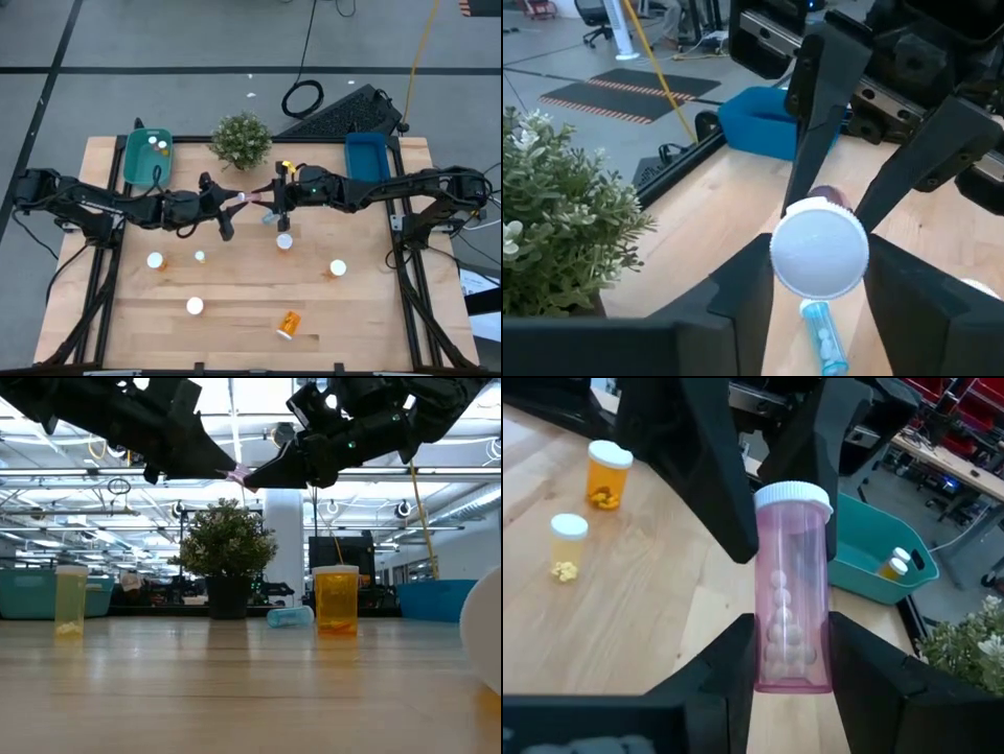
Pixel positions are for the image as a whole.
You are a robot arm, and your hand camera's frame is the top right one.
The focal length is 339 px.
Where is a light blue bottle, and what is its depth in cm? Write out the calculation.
Location: (823, 339)
Endpoints: (811, 342), (837, 334)
Span in the image = √((837 − 811)² + (342 − 334)²) = 27 px
Actual span ≈ 2.2 cm
Distance = focal length × actual span ÷ span in the image = 339 × 2.2 ÷ 27 = 27.6 cm
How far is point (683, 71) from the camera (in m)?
3.583
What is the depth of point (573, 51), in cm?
437.1
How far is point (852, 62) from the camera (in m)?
0.140
